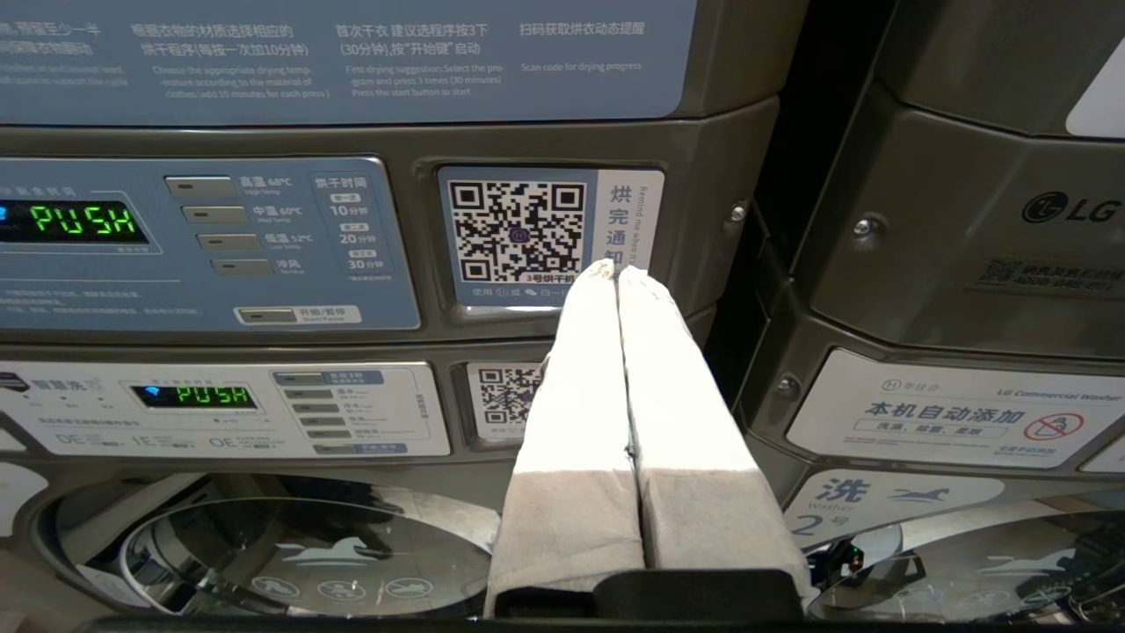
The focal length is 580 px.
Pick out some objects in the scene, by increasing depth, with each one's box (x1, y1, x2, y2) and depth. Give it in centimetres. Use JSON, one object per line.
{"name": "gray stacked washer dryer", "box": [0, 0, 805, 615], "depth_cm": 28.4}
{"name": "gray stacked washer dryer", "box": [735, 0, 1125, 548], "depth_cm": 31.8}
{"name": "gray LG washing machine", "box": [0, 341, 547, 616], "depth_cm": 43.1}
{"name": "gray LG washing machine", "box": [734, 245, 1125, 623], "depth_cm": 44.3}

